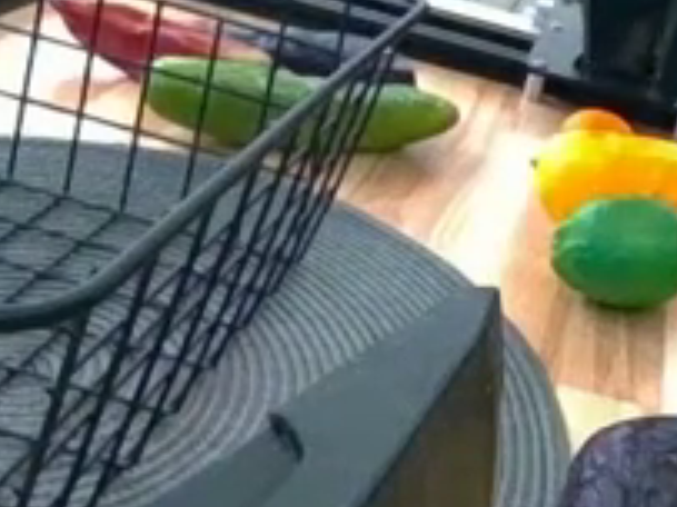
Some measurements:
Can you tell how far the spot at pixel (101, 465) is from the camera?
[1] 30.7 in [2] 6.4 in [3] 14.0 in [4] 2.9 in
3
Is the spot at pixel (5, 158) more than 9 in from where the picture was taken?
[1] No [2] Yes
2
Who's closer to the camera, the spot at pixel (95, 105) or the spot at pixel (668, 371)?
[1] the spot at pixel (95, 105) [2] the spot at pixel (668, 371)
2
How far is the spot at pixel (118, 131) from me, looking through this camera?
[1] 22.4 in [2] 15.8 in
1
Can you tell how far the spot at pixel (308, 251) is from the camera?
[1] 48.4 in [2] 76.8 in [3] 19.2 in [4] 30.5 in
3
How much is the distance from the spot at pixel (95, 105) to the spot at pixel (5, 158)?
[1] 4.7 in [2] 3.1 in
2
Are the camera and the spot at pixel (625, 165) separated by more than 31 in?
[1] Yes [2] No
2
